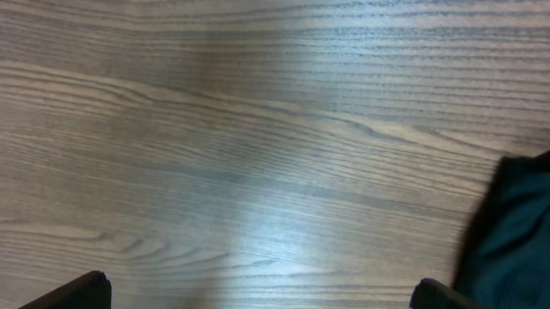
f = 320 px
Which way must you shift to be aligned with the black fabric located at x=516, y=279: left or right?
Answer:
Right
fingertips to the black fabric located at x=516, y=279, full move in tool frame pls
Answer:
Right by 237 mm, down by 144 mm, forward by 153 mm
